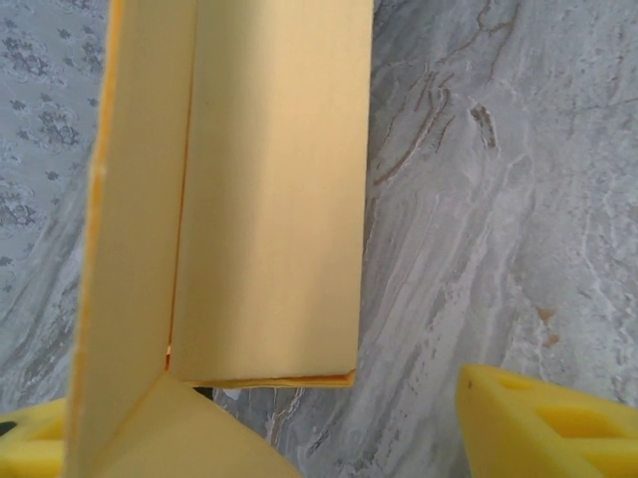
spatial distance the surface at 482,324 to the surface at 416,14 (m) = 0.172
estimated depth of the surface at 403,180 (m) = 0.165
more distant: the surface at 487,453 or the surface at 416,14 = surface at 416,14
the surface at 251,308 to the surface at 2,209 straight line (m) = 0.501
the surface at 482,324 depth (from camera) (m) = 0.121
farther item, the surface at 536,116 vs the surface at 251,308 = surface at 536,116
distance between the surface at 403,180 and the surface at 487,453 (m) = 0.112
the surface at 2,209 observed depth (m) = 0.447
